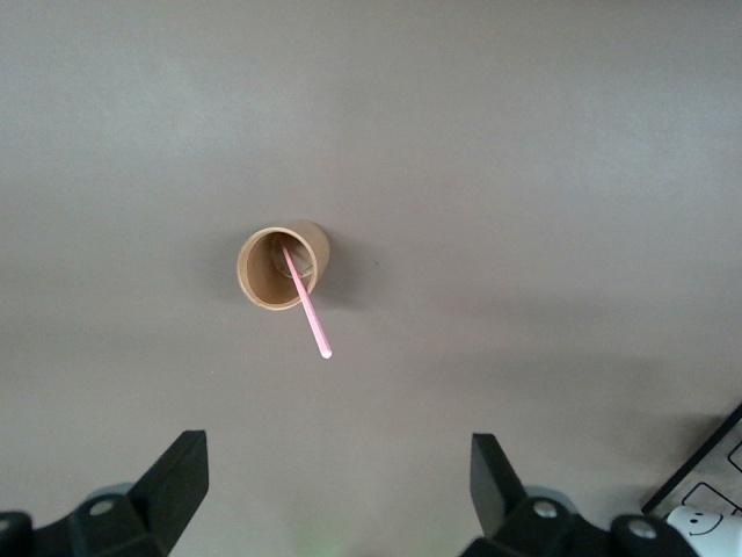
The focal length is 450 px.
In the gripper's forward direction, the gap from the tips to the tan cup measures 333 millimeters.
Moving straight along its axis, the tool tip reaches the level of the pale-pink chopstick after 209 millimeters.
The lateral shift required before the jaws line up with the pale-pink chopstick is 30 millimeters to the left.
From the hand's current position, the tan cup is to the left.
